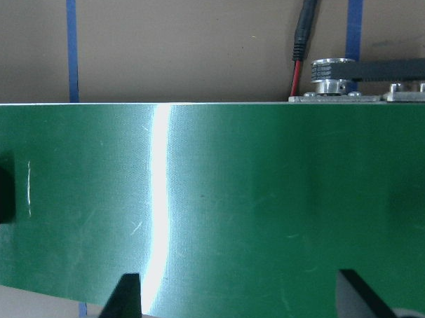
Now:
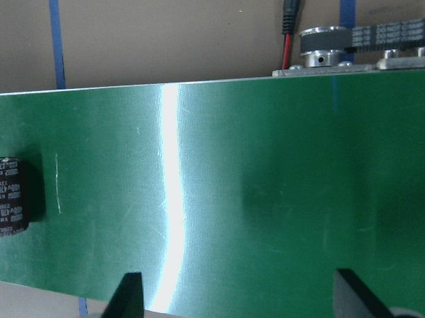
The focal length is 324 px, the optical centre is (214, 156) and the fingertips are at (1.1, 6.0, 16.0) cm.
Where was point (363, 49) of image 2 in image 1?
[369, 79]
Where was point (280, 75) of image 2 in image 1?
[296, 101]
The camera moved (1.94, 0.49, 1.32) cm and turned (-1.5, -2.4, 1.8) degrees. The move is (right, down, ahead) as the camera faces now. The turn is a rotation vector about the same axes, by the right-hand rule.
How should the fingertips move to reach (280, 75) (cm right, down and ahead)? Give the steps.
In image 1: (296, 101)
Lens distortion: small
Corrected for the turn = (296, 101) rotated by (1.5, 2.4, -1.8) degrees = (309, 89)
Disparity in x = 309 - 280 = 29 px
Pixels from centre = 309 - 214 = 95 px
Depth = (focal length * move right - pixels from centre * move ahead) / disparity = (324 * 1.94 - 95 * 1.32) / 29 = (628.56 - 125.4) / 29 = 503.16 / 29 = 17.4 cm
Right of the camera = (x - centre x) * depth / focal length = (280 - 214) * 17.4 / 324 = 3.5 cm
Down from the camera = (y - centre y) * depth / focal length = (75 - 156) * 17.4 / 324 = -4.3 cm
From the fingertips = (right, down, depth) - fingertips = (3.5, -4.3, 17.4) - (1.1, 6.0, 16.0) = (2.4, -10.3, 1.4) cm
Between the fingers? no
